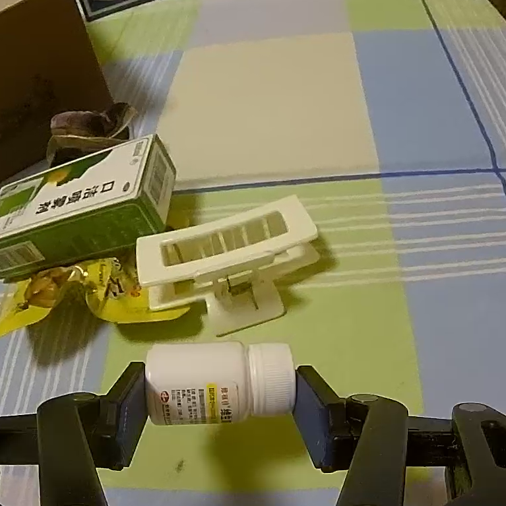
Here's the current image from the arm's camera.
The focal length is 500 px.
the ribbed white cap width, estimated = 12 millimeters
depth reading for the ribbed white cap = 136 millimeters
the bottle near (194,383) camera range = 132 millimeters
